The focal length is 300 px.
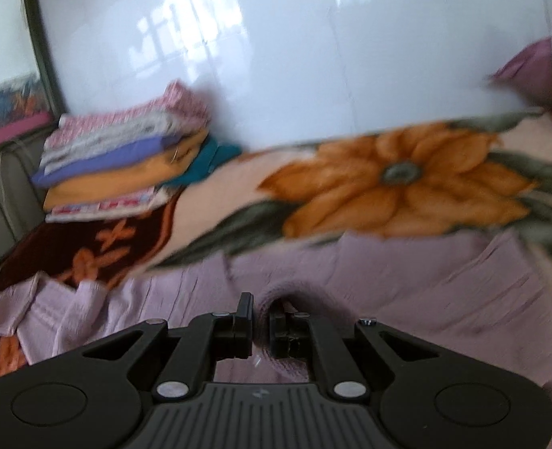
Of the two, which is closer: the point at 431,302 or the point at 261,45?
the point at 431,302

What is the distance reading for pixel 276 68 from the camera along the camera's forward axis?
0.70 metres

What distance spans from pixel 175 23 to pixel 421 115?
71.3 cm

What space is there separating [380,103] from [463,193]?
42.7cm

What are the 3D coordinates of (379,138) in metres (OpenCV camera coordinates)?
(0.218, -0.179, 0.586)

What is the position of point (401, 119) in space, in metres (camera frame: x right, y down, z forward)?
(0.345, -0.288, 0.738)

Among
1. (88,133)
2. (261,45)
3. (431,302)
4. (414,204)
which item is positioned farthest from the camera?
(261,45)

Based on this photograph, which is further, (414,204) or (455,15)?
(455,15)

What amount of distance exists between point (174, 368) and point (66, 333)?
12.46 inches

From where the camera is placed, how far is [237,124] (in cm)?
79.4

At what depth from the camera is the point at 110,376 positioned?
0.177 feet

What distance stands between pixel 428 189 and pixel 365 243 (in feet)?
0.69

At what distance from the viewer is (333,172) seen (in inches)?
21.54

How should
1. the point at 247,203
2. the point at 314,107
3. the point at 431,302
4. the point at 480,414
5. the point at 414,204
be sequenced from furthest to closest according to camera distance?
the point at 314,107 > the point at 247,203 > the point at 414,204 > the point at 431,302 > the point at 480,414

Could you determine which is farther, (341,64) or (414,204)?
(341,64)

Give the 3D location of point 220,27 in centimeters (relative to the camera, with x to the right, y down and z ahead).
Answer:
(-13.8, -51.3, 65.0)

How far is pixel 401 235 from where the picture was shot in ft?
1.07

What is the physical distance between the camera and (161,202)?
61.2cm

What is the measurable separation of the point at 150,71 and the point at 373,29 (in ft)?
2.02

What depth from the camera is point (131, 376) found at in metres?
0.06

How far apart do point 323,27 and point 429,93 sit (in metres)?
0.33

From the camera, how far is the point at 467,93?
0.66 meters

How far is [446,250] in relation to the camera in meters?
0.26
